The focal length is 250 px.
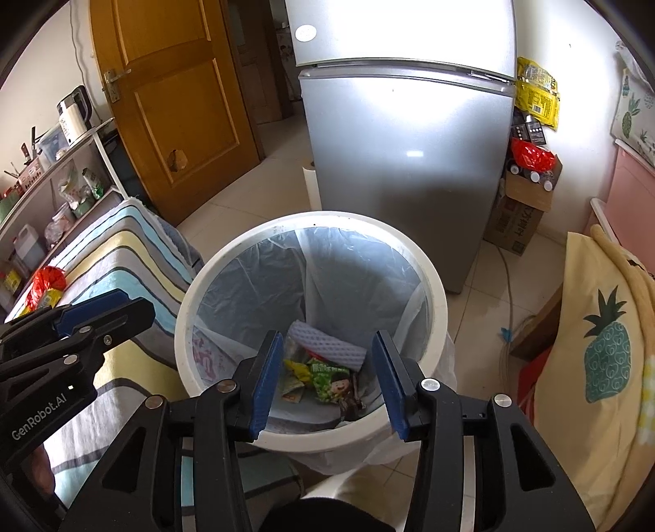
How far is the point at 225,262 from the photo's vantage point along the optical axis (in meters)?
0.263

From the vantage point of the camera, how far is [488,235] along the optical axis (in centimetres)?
81.0

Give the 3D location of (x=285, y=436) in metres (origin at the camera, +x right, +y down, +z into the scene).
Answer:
(-0.026, 0.102, 0.134)

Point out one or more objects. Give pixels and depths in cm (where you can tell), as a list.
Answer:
- cardboard box [518,213]: 66.7 cm
- pineapple-print cloth [606,348]
- wooden door [172,102]: 87.7 cm
- silver fridge [409,156]: 47.0 cm

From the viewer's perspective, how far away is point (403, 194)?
55.1 cm

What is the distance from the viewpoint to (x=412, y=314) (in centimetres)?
22.5

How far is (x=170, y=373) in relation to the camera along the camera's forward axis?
0.209 m

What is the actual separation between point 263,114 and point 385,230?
290.2 cm

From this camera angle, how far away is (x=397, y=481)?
1.334 feet

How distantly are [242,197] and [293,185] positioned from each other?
0.934ft

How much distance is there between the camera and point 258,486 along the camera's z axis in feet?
0.571

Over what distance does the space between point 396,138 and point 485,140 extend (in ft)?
0.609

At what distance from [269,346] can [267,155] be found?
185.4 cm

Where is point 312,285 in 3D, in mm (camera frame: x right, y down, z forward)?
(-17, 13, 329)

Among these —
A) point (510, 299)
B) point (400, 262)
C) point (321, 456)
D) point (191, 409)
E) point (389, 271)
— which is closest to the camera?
point (191, 409)

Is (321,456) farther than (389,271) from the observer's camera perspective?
No

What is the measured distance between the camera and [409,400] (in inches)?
2.83

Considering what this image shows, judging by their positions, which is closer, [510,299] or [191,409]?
[191,409]
